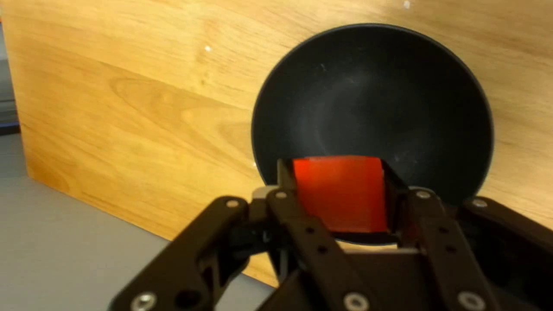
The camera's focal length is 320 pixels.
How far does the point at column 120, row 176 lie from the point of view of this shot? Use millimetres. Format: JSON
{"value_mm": 428}
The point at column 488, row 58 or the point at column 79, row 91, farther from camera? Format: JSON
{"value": "point at column 79, row 91"}
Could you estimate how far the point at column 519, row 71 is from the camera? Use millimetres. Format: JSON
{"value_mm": 237}
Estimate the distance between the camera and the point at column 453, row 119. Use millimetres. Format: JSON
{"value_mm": 239}
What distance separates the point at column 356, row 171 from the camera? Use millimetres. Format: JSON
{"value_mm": 144}
